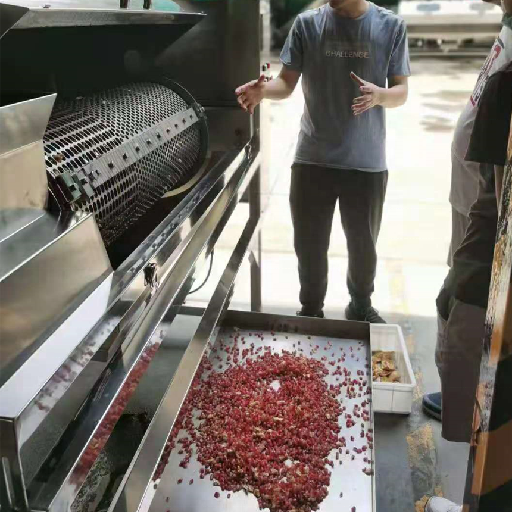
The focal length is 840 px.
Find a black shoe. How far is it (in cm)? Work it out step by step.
Location: (362, 314)
Edge pixels: (345, 309), (385, 321)
Span in pixels = √((385 − 345)² + (321 − 309)²) = 42 px
True span ≈ 24.4 cm
Depth = focal length × true span ÷ span in pixels = 840 × 24.4 ÷ 42 = 488.0 cm
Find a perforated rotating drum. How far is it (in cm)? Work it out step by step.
Location: (123, 150)
Edge pixels: (52, 189), (203, 109)
Span in pixels = √((203 − 52)² + (189 − 109)²) = 171 px
True span ≈ 66.5 cm
Depth = focal length × true span ÷ span in pixels = 840 × 66.5 ÷ 171 = 326.7 cm
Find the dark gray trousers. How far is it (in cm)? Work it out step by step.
Location: (318, 226)
Edge pixels: (318, 311), (337, 169)
Span in pixels = √((337 − 318)² + (311 − 169)²) = 143 px
True span ≈ 79.1 cm
Depth = focal length × true span ÷ span in pixels = 840 × 79.1 ÷ 143 = 464.6 cm
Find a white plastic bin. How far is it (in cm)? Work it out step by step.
Location: (408, 380)
Edge pixels: (387, 325), (397, 413)
Span in pixels = √((397 − 387)² + (413 − 325)²) = 89 px
True span ≈ 45.1 cm
Depth = focal length × true span ÷ span in pixels = 840 × 45.1 ÷ 89 = 425.7 cm
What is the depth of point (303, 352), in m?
4.13
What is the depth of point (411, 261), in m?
5.96
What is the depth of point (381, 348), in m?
4.62
